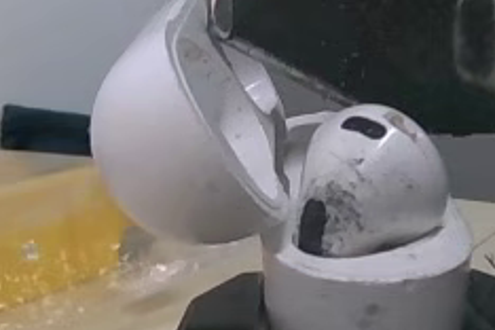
The earbud at x=375, y=178 measures 1.3 cm across.
The estimated depth of the earbud at x=375, y=178 from the camera is 7.1 cm.
